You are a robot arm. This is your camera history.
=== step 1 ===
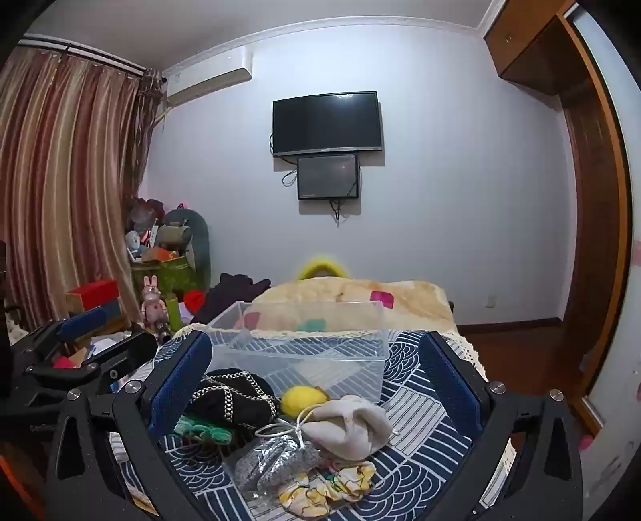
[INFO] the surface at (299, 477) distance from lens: 6.0 in
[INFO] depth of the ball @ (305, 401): 8.8 in
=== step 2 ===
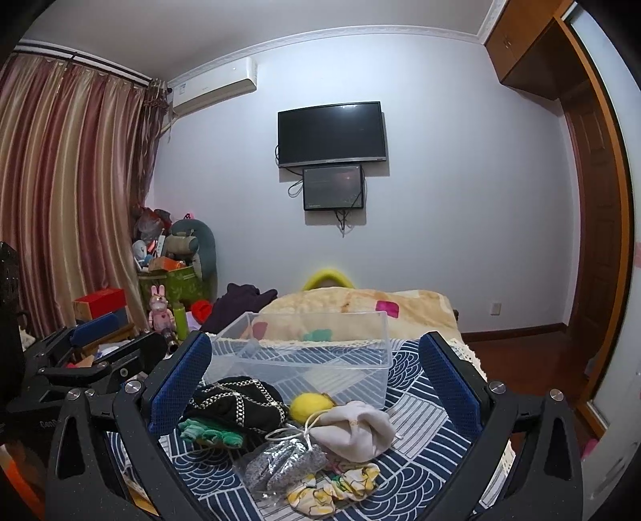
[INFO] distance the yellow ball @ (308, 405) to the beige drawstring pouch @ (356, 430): 3.1 in
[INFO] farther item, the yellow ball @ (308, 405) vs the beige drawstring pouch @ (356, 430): The yellow ball
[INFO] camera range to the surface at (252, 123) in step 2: 64.1 in
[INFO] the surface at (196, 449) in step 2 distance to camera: 8.1 in
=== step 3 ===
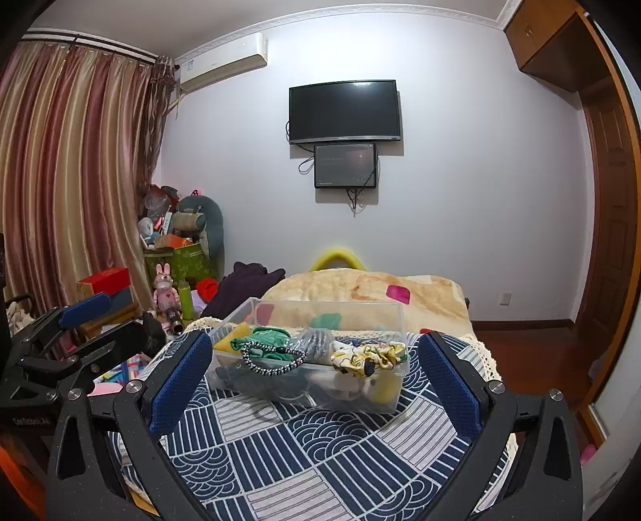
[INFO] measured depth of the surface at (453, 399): 2.8 in
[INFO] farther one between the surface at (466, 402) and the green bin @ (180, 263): The green bin @ (180, 263)
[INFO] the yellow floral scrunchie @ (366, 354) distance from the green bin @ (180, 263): 61.9 in
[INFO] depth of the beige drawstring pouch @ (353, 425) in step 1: 6.4 in
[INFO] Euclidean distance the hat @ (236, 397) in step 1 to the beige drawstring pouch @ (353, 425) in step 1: 4.3 in
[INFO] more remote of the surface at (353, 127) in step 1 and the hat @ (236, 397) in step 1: The surface at (353, 127) in step 1
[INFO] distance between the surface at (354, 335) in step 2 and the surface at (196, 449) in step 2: 12.1 in
